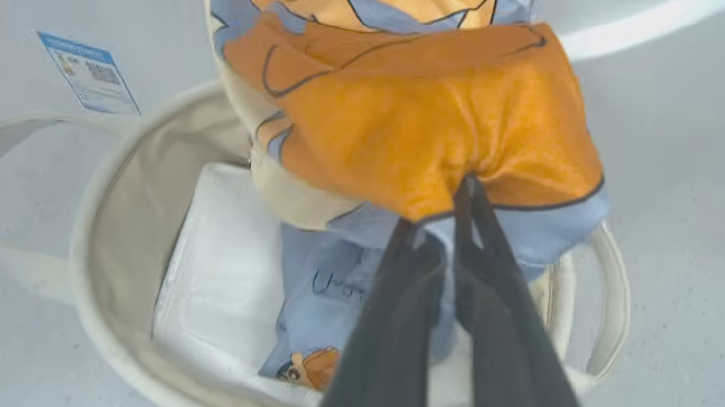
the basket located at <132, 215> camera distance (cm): 37.8
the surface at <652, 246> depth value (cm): 59.7
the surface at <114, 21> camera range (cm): 39.4
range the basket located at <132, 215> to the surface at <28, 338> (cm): 20.5
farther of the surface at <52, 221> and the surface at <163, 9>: surface at <52, 221>
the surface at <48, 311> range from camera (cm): 50.8
